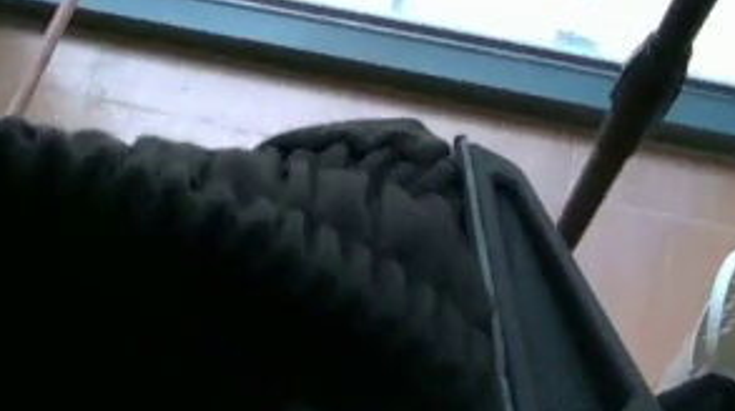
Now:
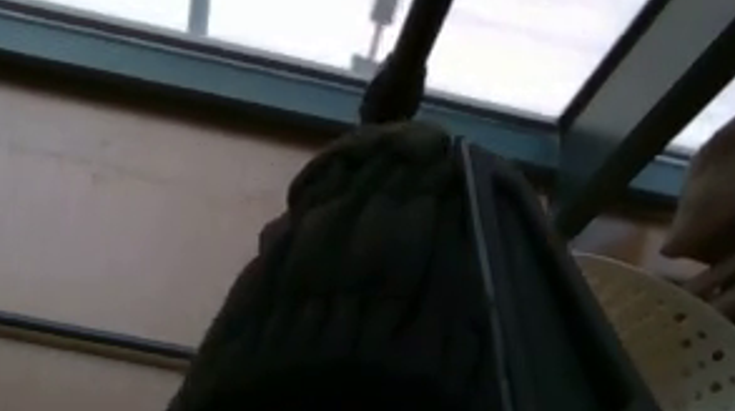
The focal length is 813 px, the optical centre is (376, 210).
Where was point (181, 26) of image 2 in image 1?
[386, 4]
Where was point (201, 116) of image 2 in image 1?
[411, 96]
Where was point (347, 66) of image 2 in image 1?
[553, 40]
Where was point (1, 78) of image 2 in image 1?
[222, 63]
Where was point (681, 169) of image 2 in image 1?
out of view
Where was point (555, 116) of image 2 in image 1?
out of view
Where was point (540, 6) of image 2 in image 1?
out of view
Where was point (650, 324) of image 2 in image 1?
out of view
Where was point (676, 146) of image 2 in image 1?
out of view
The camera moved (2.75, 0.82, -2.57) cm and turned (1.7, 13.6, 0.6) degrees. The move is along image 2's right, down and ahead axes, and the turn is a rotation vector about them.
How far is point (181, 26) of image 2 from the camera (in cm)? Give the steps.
Match in image 1: (386, 4)
Lens distortion: small
Corrected for the turn = (386, 4) rotated by (-1.7, -13.6, -0.6) degrees = (188, 26)
Disparity in x = 188 - 181 = 7 px, too small to triangulate
Depth by eye ~ 140.6 cm
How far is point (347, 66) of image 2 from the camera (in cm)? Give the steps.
Match in image 1: (553, 40)
Lens distortion: small
Corrected for the turn = (553, 40) rotated by (-1.7, -13.6, -0.6) degrees = (355, 68)
Disparity in x = 355 - 347 = 8 px, too small to triangulate
Depth by eye ~ 146.0 cm
